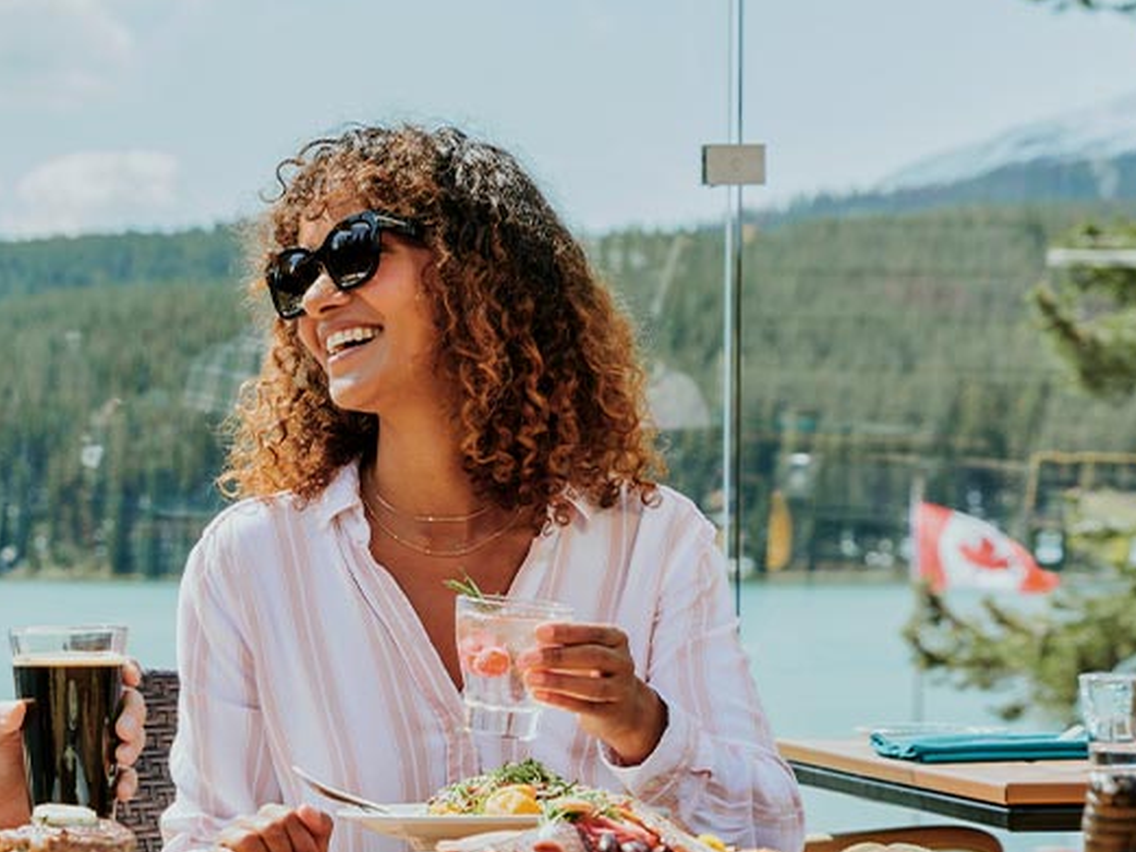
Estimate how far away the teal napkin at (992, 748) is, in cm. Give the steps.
Endpoints: (871, 746), (1089, 746)
True span ≈ 30.3 cm
Span in pixels = 1089 − 871 = 218 px
Focal length ≈ 3130 px
Distance from the camera = focal length × true span / span in pixels = 3130 × 30.3 / 218 = 435.0 cm
